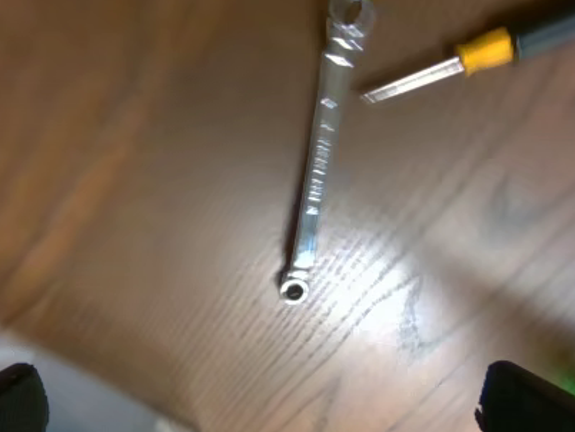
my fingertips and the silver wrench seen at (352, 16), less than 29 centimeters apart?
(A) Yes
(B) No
A
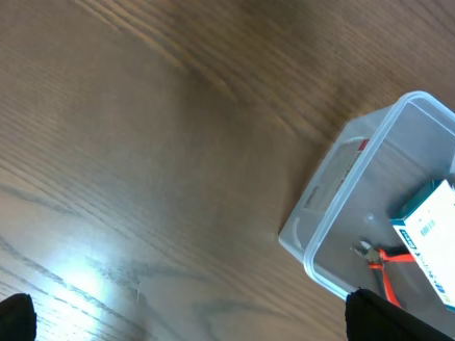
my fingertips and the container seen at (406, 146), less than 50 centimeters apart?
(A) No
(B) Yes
B
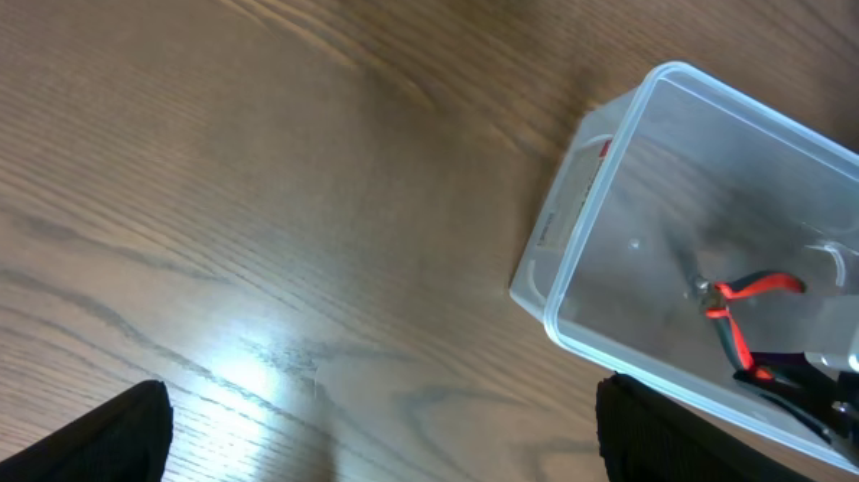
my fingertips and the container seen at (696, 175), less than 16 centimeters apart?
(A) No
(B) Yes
A
